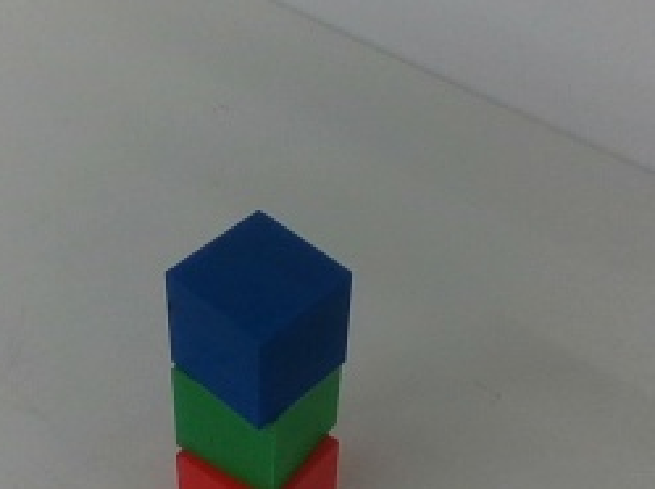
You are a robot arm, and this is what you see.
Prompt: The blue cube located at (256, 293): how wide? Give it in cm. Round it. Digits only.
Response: 7

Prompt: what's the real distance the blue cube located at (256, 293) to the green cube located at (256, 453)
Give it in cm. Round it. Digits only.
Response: 7

